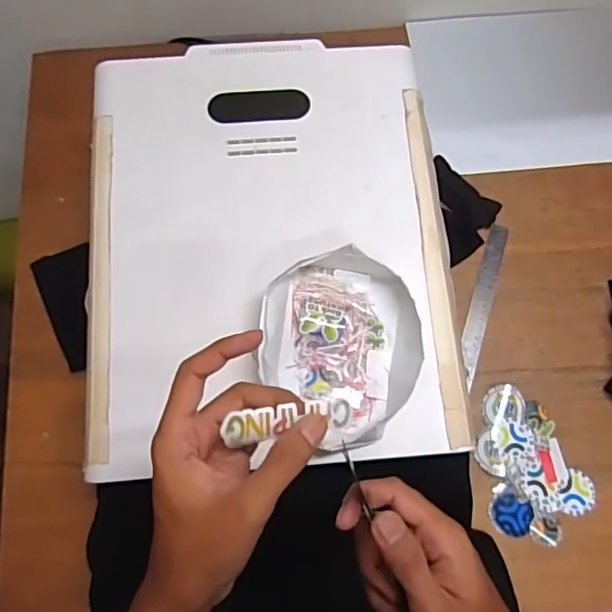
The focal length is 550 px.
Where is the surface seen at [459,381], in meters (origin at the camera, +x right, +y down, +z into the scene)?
(0.165, 0.081, 0.591)

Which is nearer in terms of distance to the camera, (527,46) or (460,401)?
(460,401)

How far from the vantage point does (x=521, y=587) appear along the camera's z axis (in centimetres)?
70.7

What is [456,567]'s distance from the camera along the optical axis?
1.075 ft

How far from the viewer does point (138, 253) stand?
0.624 metres

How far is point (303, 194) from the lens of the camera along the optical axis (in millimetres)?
643

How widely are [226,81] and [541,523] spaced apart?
0.680m

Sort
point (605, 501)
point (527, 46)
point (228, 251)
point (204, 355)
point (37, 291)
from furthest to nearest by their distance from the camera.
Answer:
point (527, 46) > point (37, 291) > point (605, 501) > point (228, 251) > point (204, 355)

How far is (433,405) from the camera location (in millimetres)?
576

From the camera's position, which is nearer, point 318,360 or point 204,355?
point 204,355

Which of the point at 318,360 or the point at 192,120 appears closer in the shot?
the point at 318,360

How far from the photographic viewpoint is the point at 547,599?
70.6 cm

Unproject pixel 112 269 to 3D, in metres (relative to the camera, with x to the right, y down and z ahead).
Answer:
(-0.216, -0.041, 0.615)

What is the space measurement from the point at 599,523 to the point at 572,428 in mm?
120

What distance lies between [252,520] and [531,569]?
0.575 metres

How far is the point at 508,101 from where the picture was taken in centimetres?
100.6

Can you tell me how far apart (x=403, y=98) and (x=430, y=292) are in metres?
0.249

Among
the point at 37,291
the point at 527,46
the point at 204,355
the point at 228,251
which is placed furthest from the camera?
the point at 527,46

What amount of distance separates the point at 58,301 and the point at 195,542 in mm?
579

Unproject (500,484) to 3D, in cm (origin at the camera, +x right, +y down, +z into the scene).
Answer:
(25.3, 23.2, 71.4)

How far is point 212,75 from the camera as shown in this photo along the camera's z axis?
67.9cm

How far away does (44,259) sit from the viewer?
2.583 ft

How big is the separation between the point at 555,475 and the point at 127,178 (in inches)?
25.73
